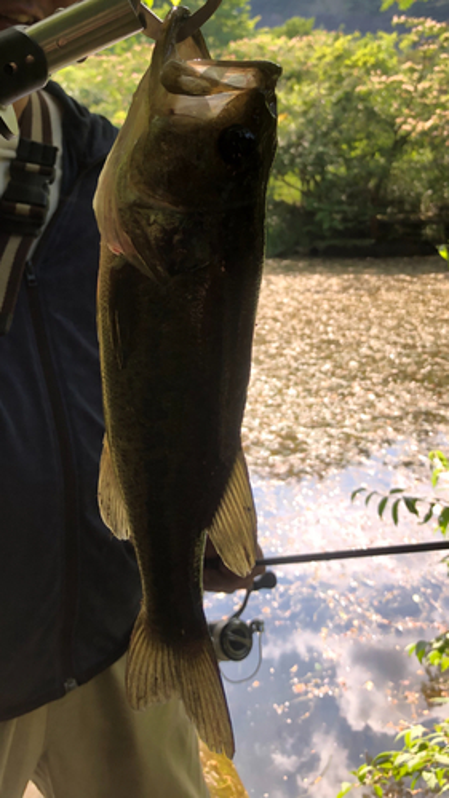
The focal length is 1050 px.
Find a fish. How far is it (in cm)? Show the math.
Position in the image: (184, 351)
Edges: (184, 13), (210, 747)
Span in the image = sqrt((210 - 184)^2 + (747 - 13)^2) = 734 px
Physical span ≈ 38.1 cm
Depth = focal length * physical span / span in the image = 1050 * 38.1 / 734 = 54.5 cm
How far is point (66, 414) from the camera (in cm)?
76.9
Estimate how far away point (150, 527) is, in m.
0.594
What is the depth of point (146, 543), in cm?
60.1
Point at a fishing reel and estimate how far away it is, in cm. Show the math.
Position in the image: (238, 629)
Edges: (219, 661), (270, 572)
Span in the image = sqrt((270 - 219)^2 + (661 - 572)^2) = 103 px
Physical span ≈ 10.7 cm
Depth = focal length * physical span / span in the image = 1050 * 10.7 / 103 = 109.1 cm
